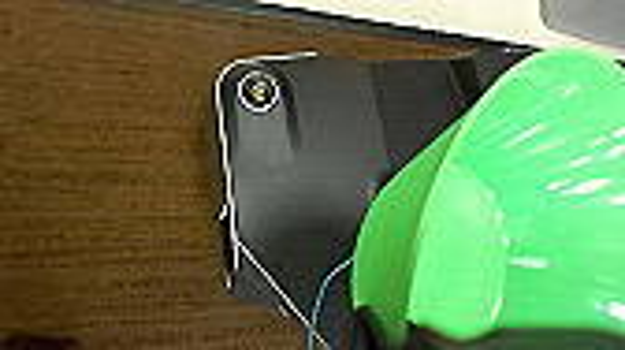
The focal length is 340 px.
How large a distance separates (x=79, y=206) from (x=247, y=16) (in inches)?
20.76

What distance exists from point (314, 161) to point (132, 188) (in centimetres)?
41.9

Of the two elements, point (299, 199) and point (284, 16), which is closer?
point (299, 199)

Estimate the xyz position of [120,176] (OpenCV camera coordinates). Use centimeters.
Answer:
(-38.1, 0.4, 67.2)

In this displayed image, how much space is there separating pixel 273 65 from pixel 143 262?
46.8cm

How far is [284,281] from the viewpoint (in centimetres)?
41.5

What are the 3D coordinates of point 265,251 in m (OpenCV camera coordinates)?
(-0.058, 0.096, 0.423)

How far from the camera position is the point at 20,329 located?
1.997 feet

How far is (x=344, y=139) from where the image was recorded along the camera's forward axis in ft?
1.602

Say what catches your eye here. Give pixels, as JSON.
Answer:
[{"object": "bright green bowl", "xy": [522, 214]}]

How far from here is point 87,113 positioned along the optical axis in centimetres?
67.1

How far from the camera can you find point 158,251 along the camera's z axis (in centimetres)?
67.4

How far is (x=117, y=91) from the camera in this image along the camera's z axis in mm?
688

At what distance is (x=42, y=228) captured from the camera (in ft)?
2.078

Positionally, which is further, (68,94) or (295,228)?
(68,94)

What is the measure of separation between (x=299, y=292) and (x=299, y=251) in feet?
0.162

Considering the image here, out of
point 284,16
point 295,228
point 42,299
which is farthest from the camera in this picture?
point 284,16

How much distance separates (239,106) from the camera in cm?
46.6
